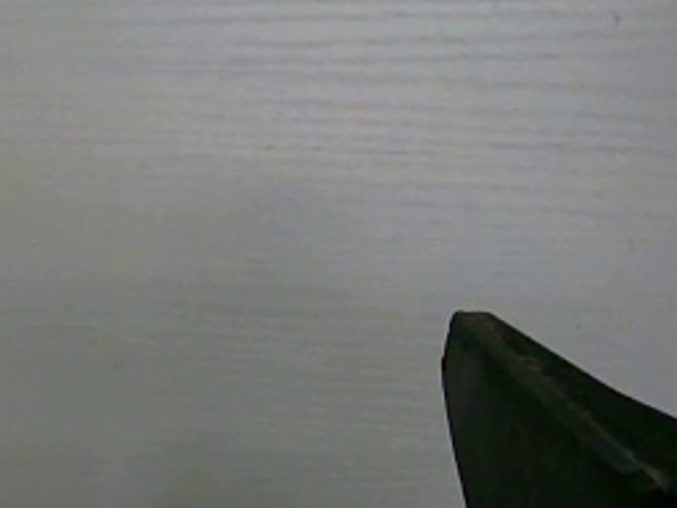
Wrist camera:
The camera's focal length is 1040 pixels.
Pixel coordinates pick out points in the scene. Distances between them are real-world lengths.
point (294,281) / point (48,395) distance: 71 millimetres.
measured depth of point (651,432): 102 millimetres.
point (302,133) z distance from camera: 269 millimetres.
